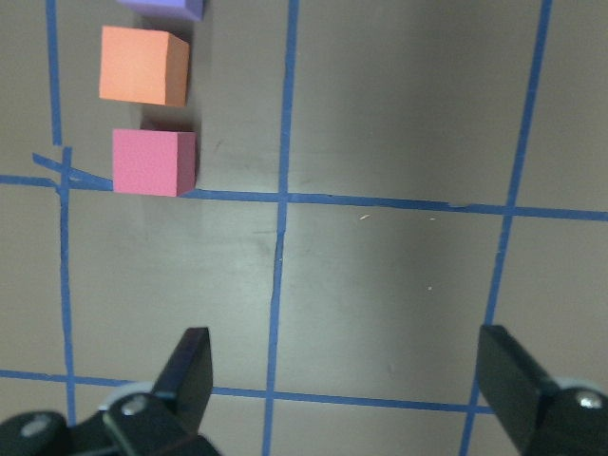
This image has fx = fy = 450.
up or down in the cam view to aim at the pinkish-red block located at (155, 163)
Tell me briefly. Answer: Needs to go up.
up or down in the cam view to aim at the orange block located at (144, 62)
Tell me briefly. Answer: Needs to go up.
Tell me the sideways offset of the pinkish-red block located at (155, 163) relative to the end effector. Tell me briefly. Answer: Approximately 0.16 meters left.
Check: the orange block located at (144, 62) lies to the left of the end effector? Answer: Yes
